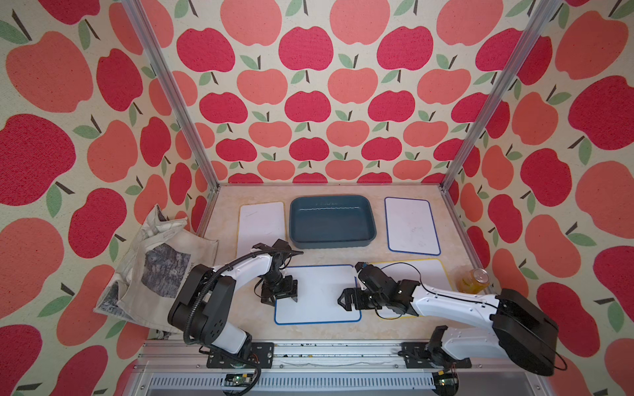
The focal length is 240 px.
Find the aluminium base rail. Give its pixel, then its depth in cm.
(153, 373), 72.9 cm
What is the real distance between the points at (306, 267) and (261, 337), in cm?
28.3
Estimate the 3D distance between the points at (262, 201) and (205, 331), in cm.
77.2
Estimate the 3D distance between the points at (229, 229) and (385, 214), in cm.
70.5
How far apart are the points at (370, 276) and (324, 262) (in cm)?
32.8
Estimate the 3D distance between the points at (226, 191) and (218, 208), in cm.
11.1
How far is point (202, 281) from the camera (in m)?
0.472
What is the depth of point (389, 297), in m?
0.655
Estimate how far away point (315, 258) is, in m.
0.973
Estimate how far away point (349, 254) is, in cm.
98.5
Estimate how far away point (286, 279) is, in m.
0.807
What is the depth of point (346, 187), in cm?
123.3
